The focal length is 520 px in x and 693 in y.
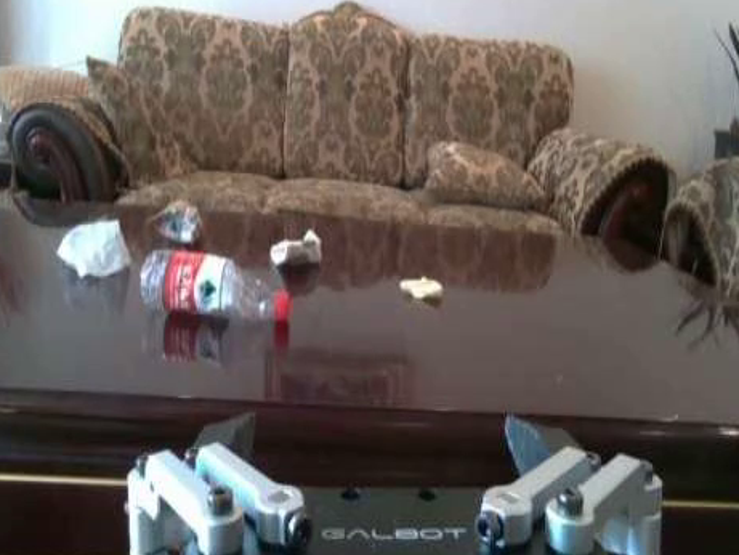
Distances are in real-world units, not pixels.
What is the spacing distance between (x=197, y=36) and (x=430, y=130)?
1.065 m

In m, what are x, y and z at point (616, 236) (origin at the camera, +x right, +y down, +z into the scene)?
(0.860, -0.108, 1.847)

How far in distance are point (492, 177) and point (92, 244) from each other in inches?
56.81

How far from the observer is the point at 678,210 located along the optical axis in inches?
65.70

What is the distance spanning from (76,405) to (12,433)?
7.7 cm

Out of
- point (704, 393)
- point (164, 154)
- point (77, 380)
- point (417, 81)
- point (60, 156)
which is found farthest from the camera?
point (417, 81)

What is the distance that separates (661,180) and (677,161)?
108.0cm

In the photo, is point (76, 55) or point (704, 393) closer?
point (704, 393)

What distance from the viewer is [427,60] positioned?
230.2cm

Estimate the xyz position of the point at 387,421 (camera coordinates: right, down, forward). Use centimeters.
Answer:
(2.0, 12.5, 61.4)

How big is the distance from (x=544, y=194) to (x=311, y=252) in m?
1.209

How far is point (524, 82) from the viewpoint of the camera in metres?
2.303

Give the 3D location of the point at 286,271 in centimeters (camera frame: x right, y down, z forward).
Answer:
(-15.6, -0.8, 96.2)

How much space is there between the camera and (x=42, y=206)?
1.214 m

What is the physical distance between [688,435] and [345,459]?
421 mm

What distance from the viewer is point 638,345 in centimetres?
83.4

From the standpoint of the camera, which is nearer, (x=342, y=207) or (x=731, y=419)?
(x=731, y=419)

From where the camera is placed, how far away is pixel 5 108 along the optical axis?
195.9cm

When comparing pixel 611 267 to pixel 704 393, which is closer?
pixel 704 393

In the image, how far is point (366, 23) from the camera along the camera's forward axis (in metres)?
2.297

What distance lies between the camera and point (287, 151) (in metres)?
2.271

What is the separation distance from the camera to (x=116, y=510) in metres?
0.599

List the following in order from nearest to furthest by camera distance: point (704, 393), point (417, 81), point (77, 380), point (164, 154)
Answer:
point (77, 380), point (704, 393), point (164, 154), point (417, 81)
